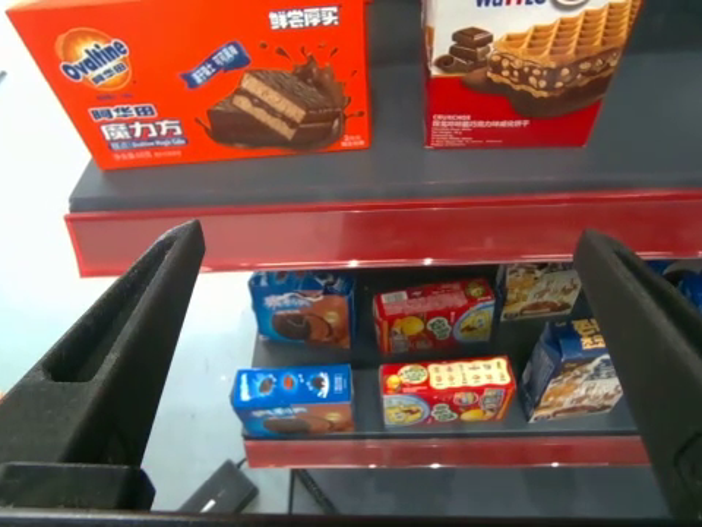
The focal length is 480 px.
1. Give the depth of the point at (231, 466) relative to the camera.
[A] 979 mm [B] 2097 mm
A
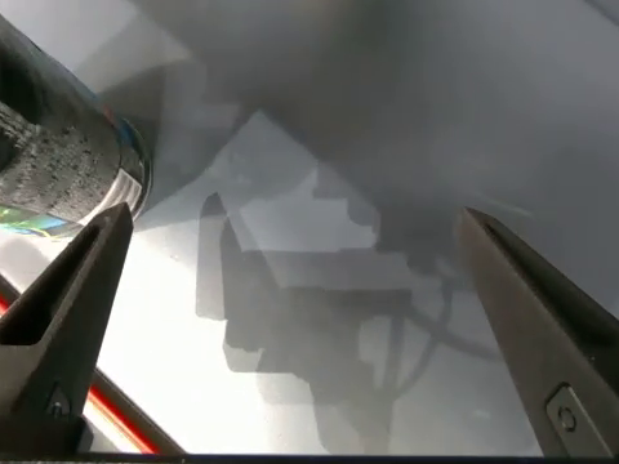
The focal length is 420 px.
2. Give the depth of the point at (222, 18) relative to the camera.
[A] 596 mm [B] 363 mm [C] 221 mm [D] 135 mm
C
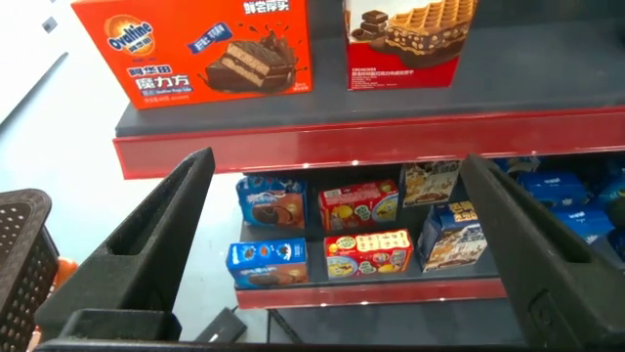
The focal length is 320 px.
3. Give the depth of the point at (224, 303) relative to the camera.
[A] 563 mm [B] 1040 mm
B
